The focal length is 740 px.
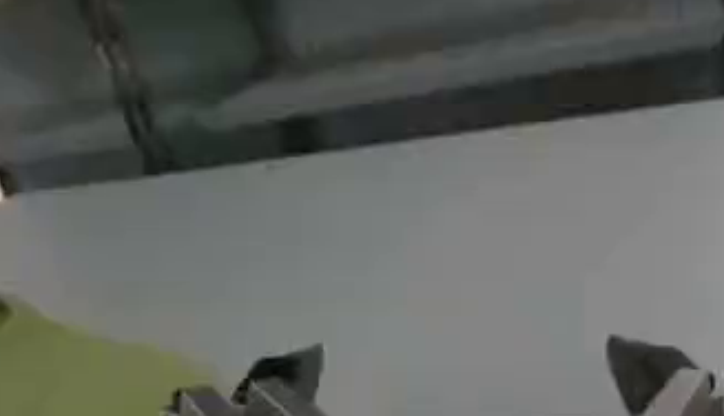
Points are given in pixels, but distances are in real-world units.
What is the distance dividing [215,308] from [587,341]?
0.766 ft

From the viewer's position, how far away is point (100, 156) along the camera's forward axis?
1932mm

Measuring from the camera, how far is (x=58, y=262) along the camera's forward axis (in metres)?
0.622

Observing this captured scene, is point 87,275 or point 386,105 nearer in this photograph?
point 87,275

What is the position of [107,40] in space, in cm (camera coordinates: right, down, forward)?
(-40.9, -27.1, 124.7)

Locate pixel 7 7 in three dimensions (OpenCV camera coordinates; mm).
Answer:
(-869, -496, 1924)

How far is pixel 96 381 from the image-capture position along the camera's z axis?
39.2 centimetres

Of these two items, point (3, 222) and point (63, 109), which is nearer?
point (3, 222)

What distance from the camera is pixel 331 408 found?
1.070 ft

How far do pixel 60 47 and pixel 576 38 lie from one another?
4.460 ft

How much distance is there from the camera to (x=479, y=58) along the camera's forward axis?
3.767ft

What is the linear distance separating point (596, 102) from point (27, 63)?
1434mm

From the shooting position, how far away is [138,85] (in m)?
1.278

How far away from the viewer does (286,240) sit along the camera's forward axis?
519 millimetres

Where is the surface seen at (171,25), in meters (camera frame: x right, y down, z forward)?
(-0.334, -0.325, 1.355)

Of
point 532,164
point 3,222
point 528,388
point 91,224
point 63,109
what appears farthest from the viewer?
point 63,109

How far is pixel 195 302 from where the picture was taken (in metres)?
0.472

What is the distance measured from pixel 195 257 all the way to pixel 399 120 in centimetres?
107.0

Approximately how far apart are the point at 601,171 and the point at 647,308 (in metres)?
0.165

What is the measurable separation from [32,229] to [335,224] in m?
0.364

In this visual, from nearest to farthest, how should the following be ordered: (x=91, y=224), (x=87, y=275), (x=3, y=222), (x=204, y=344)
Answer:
(x=204, y=344), (x=87, y=275), (x=91, y=224), (x=3, y=222)

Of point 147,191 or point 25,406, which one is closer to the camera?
point 25,406

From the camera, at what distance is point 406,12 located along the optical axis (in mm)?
1501
